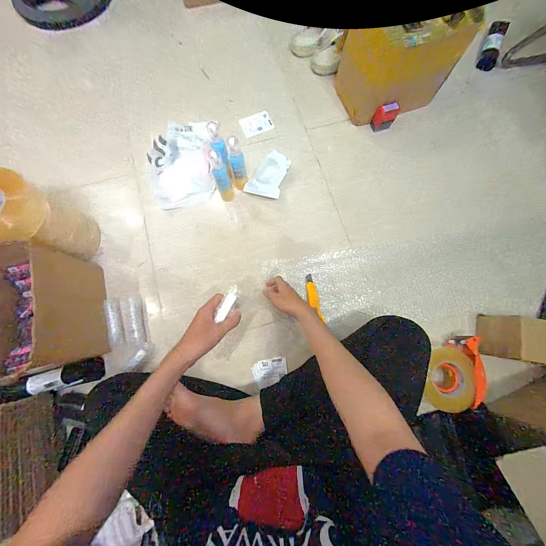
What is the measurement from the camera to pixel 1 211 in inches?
21.59

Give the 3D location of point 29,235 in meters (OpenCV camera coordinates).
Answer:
(-0.553, -0.085, 0.562)

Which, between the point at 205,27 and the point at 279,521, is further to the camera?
the point at 205,27

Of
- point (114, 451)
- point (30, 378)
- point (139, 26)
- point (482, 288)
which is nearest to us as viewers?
point (114, 451)

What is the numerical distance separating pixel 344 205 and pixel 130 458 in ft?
2.501

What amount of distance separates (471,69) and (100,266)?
144.3 centimetres

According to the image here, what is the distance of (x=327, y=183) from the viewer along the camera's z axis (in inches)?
30.76

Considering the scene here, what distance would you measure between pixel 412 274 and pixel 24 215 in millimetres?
991

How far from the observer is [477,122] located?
0.816 metres

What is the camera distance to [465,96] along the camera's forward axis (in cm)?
87.3

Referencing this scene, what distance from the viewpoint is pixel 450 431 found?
22.86 inches

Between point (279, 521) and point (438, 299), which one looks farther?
point (438, 299)

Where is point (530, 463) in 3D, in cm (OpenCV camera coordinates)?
(54.2, 39.9, 51.9)

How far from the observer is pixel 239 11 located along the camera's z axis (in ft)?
3.175

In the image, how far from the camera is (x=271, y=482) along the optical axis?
39.5cm

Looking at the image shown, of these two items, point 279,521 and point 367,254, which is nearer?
point 279,521

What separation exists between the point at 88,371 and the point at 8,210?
16.74 inches

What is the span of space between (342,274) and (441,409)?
1.349 ft

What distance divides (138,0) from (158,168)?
2.607ft

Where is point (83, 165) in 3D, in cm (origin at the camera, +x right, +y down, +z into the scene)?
(-77.7, -44.3, 101.4)

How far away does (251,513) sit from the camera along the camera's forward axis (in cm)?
33.9

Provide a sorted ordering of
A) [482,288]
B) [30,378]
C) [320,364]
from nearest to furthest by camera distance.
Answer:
1. [320,364]
2. [30,378]
3. [482,288]

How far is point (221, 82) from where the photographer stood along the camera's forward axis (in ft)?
3.163
